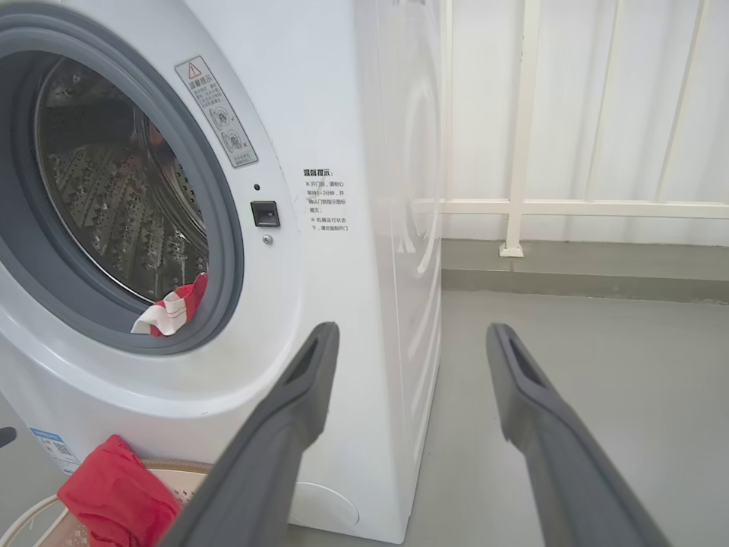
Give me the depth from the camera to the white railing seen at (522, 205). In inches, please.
39.2 in.

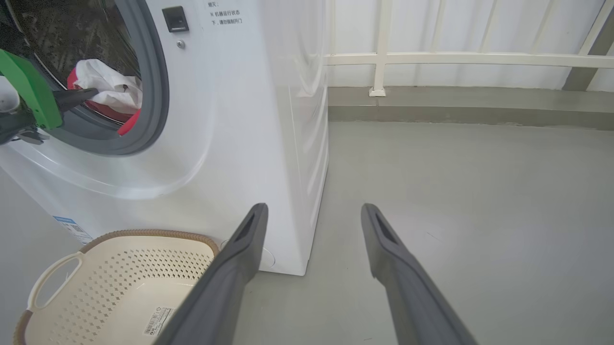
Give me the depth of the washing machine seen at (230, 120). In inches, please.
10.1 in.

